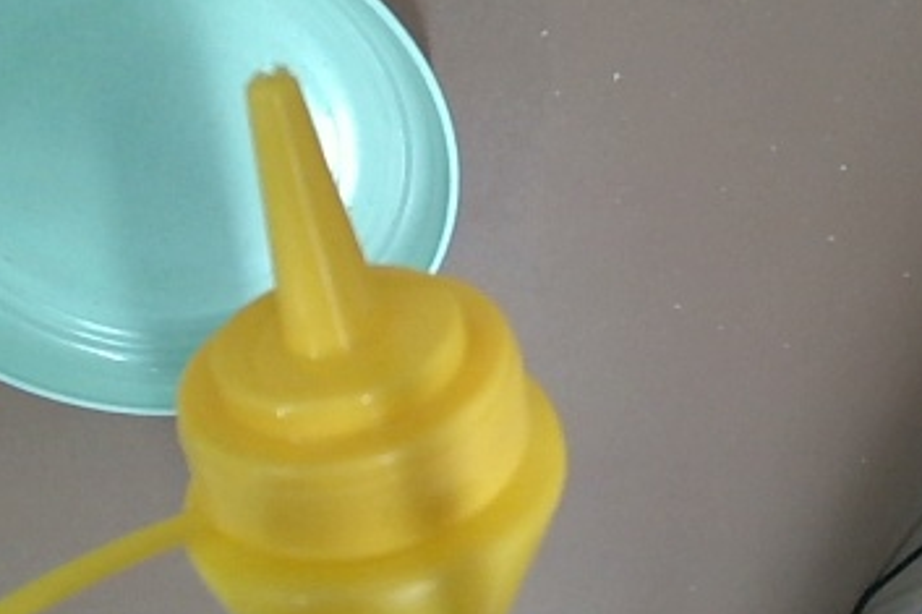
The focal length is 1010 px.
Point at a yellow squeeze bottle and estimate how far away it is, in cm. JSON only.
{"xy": [369, 429], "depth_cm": 9.8}
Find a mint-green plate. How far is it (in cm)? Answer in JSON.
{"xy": [32, 160], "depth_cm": 33.4}
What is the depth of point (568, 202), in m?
0.400
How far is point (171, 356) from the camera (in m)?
0.397
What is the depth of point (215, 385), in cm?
10.4
